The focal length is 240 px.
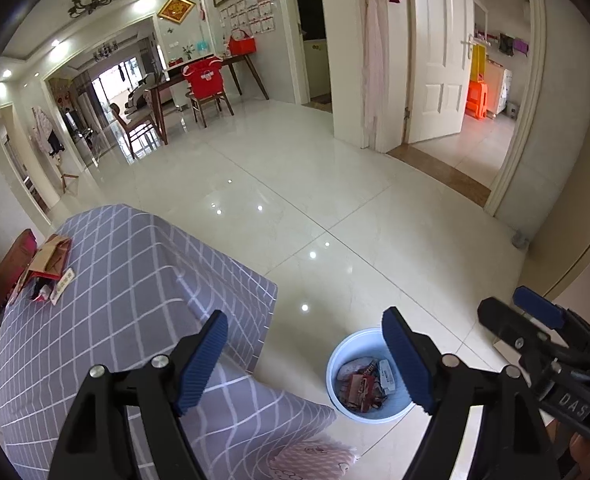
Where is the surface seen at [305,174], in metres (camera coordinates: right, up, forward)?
(0.065, 0.415, 1.475)

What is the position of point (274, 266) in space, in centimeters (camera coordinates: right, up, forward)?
(-9.0, -11.4, 105.1)

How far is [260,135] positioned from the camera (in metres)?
1.983

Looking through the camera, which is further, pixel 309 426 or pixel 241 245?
pixel 241 245

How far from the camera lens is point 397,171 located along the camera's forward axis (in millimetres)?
1392

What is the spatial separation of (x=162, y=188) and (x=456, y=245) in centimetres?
202.2

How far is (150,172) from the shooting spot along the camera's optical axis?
6.392ft

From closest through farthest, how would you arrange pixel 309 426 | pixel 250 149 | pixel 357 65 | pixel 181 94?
pixel 309 426
pixel 357 65
pixel 250 149
pixel 181 94

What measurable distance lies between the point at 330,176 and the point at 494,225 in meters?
1.029

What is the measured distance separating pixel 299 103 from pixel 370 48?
1550 millimetres

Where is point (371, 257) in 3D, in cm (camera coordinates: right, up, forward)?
(33.0, -7.6, 100.5)

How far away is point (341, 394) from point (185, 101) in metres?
4.386

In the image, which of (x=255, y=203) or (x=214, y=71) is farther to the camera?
(x=214, y=71)

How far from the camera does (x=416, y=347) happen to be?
76 mm

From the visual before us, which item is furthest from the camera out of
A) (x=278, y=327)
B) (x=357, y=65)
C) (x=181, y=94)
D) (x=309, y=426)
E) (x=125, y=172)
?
(x=181, y=94)

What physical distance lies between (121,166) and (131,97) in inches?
108.15

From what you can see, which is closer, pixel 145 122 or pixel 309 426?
pixel 309 426

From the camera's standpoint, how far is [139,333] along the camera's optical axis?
0.142 meters

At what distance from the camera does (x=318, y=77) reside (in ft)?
7.692

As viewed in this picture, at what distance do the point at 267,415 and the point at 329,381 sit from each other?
1.212 feet

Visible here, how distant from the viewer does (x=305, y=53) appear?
205.5cm

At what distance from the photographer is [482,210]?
3.559 feet

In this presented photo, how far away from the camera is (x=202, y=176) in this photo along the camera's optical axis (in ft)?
5.485
